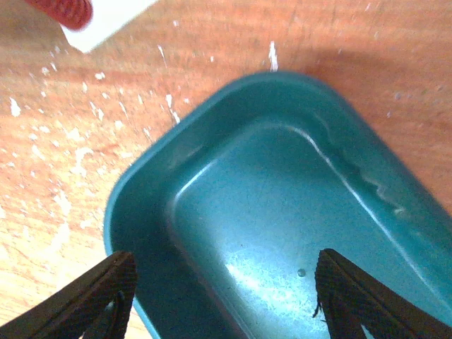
| distance from fingertips to the teal tray at (273, 174) | 11.9 centimetres |
